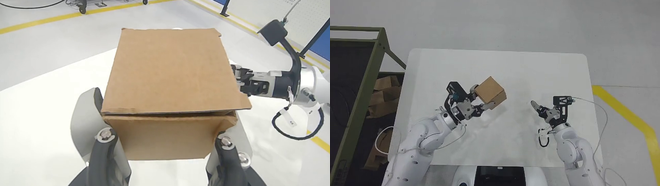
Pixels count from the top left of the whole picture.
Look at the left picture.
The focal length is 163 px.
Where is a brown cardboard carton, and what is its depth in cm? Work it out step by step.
Location: (170, 78)
Edge pixels: (104, 94), (244, 94)
Size in the image = 244 − 104 = 140 px
True size ≈ 8.4 cm
Distance = focal length × true size ÷ size in the image = 163 × 8.4 ÷ 140 = 9.8 cm
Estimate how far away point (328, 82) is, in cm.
26.3
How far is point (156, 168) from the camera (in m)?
0.301
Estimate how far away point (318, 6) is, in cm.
196.4
